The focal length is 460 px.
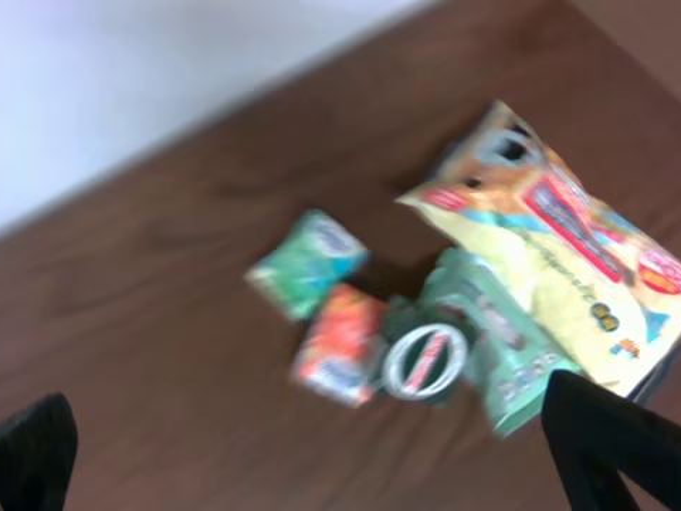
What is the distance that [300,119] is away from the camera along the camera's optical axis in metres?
0.43

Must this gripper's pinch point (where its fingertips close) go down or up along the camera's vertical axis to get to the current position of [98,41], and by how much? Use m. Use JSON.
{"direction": "up", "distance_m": 0.177}

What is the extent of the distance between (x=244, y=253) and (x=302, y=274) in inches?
2.56

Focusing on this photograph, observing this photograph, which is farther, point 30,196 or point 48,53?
point 30,196

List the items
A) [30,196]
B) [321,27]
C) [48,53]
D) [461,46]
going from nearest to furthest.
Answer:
[48,53] → [30,196] → [321,27] → [461,46]

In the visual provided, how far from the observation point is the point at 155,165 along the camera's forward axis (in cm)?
41.1

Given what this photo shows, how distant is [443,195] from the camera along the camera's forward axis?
0.35m

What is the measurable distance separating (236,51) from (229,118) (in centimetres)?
6.9

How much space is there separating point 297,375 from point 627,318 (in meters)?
0.23

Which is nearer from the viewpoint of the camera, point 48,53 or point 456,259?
point 48,53

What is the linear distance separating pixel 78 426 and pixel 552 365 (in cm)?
31.1

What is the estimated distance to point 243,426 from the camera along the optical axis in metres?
0.34

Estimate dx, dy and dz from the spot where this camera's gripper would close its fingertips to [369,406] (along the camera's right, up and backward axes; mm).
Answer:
(31, -79, -254)

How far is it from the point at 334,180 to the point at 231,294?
0.439ft

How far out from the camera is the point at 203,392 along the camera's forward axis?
0.35 metres

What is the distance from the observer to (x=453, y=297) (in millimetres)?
333

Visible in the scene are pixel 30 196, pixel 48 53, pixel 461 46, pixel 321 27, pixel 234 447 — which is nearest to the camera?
pixel 48 53

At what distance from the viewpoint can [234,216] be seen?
0.40m

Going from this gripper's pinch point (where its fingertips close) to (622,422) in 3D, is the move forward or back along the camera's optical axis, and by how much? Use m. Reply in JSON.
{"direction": "back", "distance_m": 0.019}

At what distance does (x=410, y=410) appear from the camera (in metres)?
0.35

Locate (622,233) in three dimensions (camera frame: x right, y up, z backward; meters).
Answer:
(0.210, 0.017, -0.366)

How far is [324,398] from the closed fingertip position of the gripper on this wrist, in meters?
0.27

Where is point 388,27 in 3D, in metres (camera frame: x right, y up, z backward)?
(0.047, 0.228, -0.465)

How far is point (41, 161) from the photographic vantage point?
341mm

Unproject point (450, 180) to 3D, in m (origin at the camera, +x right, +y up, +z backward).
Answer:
(0.082, 0.056, -0.357)

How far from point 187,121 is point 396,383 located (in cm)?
28.9
